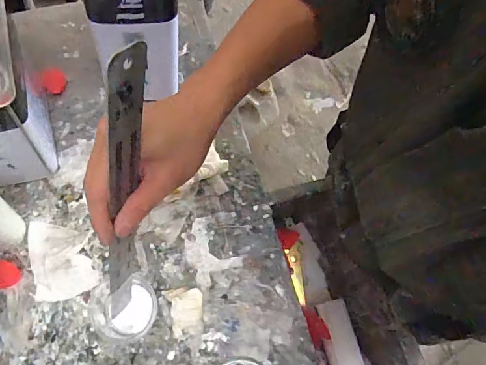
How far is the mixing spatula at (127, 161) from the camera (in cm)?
31.9
